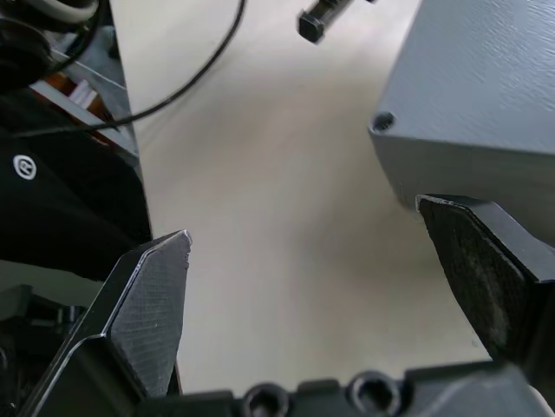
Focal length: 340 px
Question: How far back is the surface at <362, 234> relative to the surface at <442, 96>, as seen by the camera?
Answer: 2.0 inches farther.

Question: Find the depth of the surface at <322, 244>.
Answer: 6.0 inches.

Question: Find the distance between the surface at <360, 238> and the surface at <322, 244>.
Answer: It's about 0.7 inches.

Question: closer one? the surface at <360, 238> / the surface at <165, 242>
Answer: The surface at <165, 242>.

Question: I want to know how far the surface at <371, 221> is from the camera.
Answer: 5.9 inches or so.

